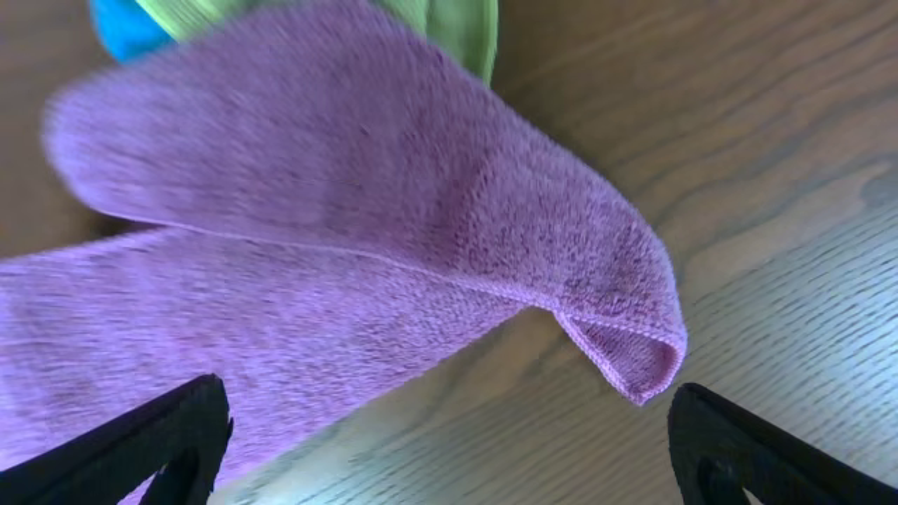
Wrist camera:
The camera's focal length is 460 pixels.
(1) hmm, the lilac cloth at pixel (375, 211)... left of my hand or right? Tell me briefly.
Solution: Left, I think.
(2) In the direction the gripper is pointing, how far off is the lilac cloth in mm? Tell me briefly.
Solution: 74mm.
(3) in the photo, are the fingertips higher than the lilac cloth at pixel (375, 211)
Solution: No.
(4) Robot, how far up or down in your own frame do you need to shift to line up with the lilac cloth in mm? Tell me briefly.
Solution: 19mm up in the wrist view.
